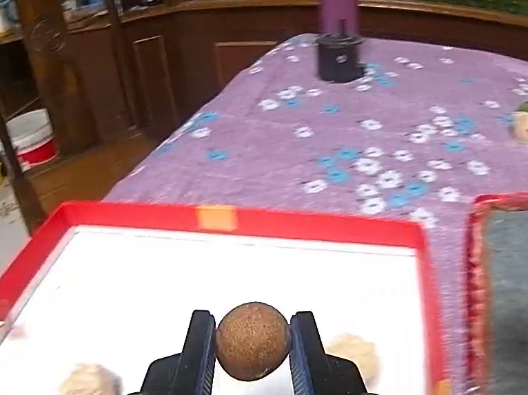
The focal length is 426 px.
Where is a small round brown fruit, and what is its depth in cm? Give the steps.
Pixel: (254, 350)
Endpoints: (253, 302), (253, 381)
Apparent span = 381 - 302 = 79 px
Physical span ≈ 2.1 cm
Distance from the camera = focal length × physical span / apparent span = 426 × 2.1 / 79 = 11.3 cm
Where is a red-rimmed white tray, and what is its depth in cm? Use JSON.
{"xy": [242, 216], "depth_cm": 28.3}
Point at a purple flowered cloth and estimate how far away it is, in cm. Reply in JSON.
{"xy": [359, 133], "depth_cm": 43.8}
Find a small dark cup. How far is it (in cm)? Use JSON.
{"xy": [342, 59], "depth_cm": 54.3}
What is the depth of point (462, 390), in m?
0.196
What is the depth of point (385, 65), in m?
0.616
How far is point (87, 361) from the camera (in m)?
0.221
